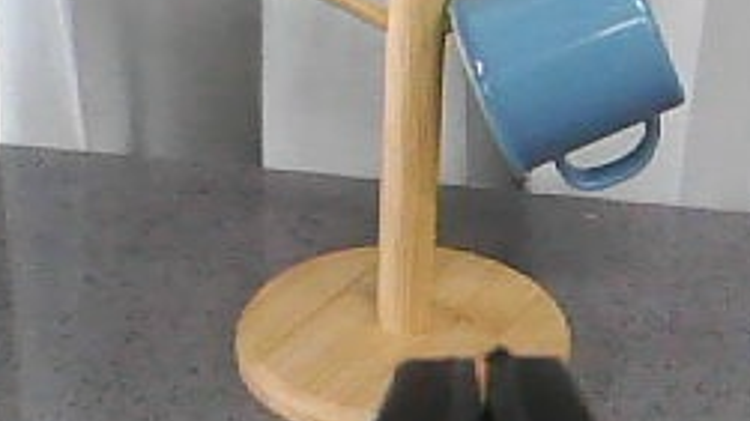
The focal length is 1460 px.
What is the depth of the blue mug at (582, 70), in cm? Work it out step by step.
Actual span ≈ 6.8 cm
Edges: (481, 111), (662, 39)
Span in the image = √((662 − 481)² + (111 − 39)²) = 195 px
Depth = focal length × actual span / span in the image = 1460 × 6.8 / 195 = 50.9 cm
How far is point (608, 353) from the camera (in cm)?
58.6
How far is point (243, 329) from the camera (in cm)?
57.2
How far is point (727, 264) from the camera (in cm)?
65.7
